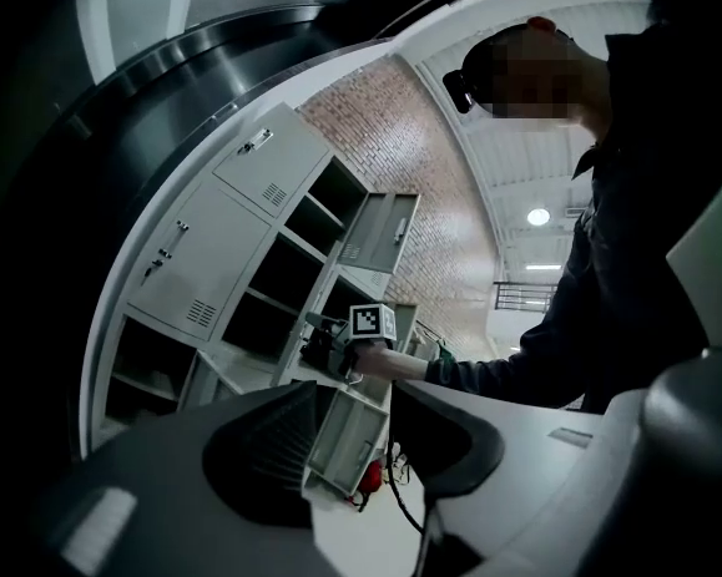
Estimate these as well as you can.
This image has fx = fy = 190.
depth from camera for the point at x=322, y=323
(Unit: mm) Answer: 386mm
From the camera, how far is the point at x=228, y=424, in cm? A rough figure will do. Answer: 4cm
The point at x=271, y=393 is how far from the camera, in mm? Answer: 68mm
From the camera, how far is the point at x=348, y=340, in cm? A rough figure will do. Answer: 35cm
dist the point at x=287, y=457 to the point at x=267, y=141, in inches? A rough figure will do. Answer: 34in
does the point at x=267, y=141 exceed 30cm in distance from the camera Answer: yes
